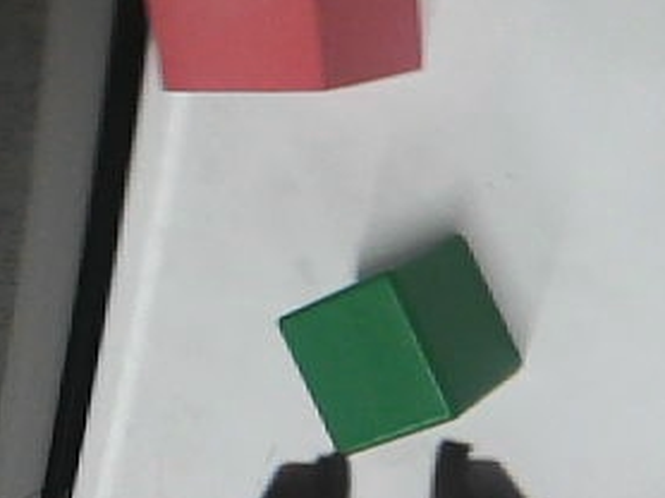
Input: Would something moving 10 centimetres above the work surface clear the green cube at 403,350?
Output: Yes.
